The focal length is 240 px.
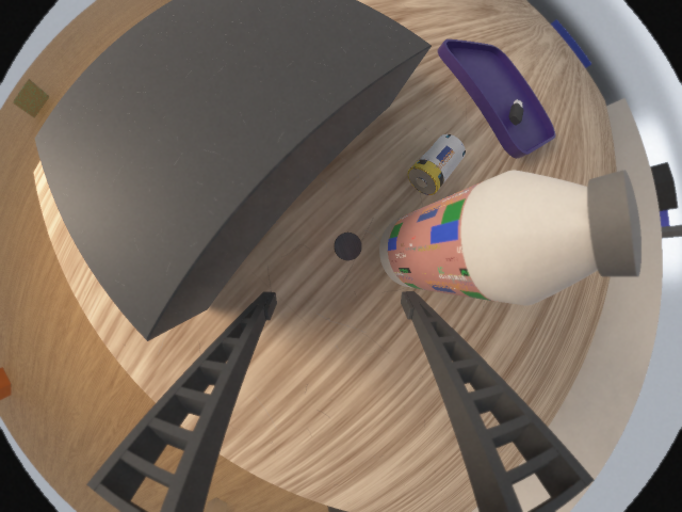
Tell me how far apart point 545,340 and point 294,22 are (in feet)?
1.266

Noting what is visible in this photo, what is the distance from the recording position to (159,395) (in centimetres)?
12.5

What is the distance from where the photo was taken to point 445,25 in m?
0.204

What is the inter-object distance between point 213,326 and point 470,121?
29.3 cm

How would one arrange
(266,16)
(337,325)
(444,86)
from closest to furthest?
(266,16) → (337,325) → (444,86)

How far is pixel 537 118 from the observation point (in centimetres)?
22.3

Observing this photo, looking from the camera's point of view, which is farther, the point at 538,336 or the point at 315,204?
the point at 538,336

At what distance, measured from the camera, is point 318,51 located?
8.3 cm

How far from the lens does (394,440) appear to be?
16.2 cm

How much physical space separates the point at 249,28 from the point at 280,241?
13.3 cm

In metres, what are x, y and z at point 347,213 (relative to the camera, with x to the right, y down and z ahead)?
(0.005, -0.029, 0.161)

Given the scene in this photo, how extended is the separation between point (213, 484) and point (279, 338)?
1.392 m

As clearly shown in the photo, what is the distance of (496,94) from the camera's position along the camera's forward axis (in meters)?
0.204

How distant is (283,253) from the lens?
15.1 centimetres

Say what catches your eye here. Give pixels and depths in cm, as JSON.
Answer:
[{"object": "battery", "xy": [436, 164], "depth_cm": 14.9}, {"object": "coin", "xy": [347, 246], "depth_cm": 15.8}, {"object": "plug", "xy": [516, 112], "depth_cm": 19.1}, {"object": "bottle", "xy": [517, 238], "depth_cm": 5.7}, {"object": "tray", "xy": [500, 94], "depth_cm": 20.6}, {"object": "box", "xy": [211, 138], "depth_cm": 7.3}]

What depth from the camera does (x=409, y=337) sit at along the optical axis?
0.167 m

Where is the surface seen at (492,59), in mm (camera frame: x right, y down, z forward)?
(227, -294, 214)

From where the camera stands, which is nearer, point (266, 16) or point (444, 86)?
point (266, 16)
